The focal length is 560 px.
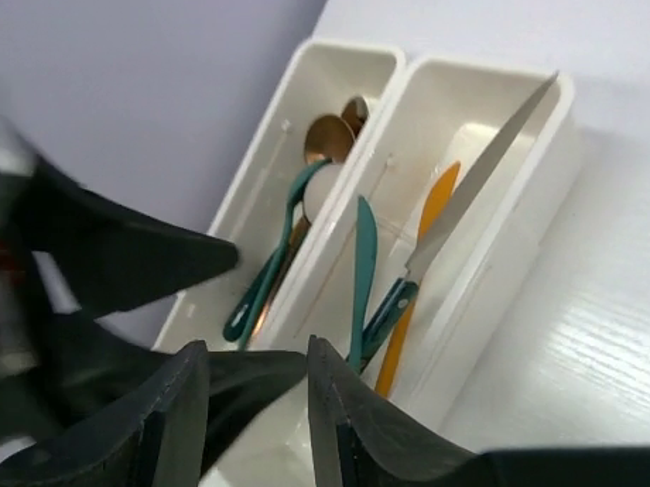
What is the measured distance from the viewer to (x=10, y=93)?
366 mm

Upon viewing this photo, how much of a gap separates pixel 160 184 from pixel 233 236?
0.351 feet

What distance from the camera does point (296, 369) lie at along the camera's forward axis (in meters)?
0.214

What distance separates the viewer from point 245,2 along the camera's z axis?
46.3 cm

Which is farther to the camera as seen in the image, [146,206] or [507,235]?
[146,206]

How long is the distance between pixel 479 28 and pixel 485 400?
0.235 meters

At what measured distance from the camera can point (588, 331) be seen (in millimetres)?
276

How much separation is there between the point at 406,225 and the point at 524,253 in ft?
0.274

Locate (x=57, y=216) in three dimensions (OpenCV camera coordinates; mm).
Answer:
(-97, -10, 196)

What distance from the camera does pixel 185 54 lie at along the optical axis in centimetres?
44.2

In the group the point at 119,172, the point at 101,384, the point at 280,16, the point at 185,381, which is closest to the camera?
the point at 185,381

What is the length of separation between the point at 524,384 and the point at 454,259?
0.081 metres

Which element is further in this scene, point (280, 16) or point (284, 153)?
point (280, 16)

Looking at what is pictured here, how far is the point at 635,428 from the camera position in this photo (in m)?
0.251

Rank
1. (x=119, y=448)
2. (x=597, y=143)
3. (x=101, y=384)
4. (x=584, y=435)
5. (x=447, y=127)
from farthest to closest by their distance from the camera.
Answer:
(x=447, y=127) → (x=597, y=143) → (x=584, y=435) → (x=101, y=384) → (x=119, y=448)

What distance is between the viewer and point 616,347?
26.6 cm

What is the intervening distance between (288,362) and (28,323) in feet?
0.316

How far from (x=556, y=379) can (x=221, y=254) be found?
0.173 meters

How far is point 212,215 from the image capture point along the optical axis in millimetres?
501

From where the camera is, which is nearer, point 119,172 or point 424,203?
point 424,203

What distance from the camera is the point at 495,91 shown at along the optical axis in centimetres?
30.1

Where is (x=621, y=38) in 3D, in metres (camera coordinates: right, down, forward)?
(0.156, -0.108, 0.316)

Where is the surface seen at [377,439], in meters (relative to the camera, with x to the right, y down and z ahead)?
(0.008, 0.029, 0.081)
